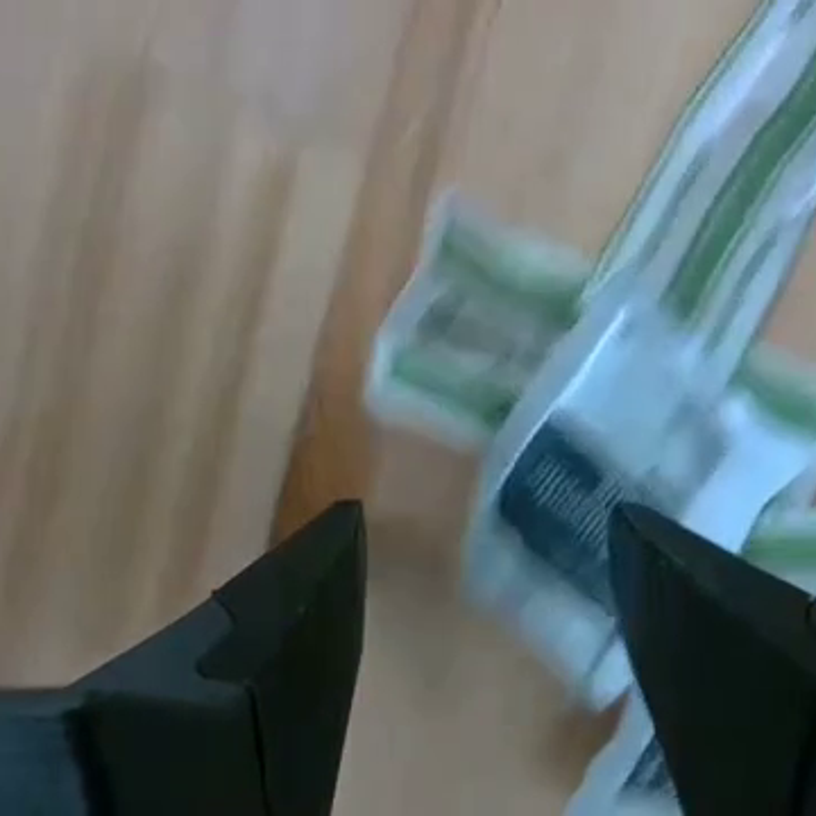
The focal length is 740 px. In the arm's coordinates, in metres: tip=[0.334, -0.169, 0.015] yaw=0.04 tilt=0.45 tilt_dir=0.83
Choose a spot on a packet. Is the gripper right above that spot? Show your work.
Packet: at (572, 490)
Going straight down, the gripper lands at: (495, 542)
Gap right in the picture: about 0.012 m
Gap up in the picture: about 0.008 m
Picture right, in the arm's axes = (cos(yaw), sin(yaw)) = (cos(0.04), sin(0.04)) = (0.999, 0.040)
Picture up, in the arm's axes = (-sin(yaw), cos(yaw)) = (-0.040, 0.999)
Move = gap right * picture right + gap up * picture up = 0.012 * (0.999, 0.040) + 0.008 * (-0.040, 0.999) = (0.012, 0.008) m
Target = tip + move = (0.334, -0.169) + (0.012, 0.008) = (0.346, -0.161) m
Length of the move = sqrt(0.012^2 + 0.008^2) = 0.014 m
Lined up (within 0.02 m)? 0.014 < 0.02, so yes
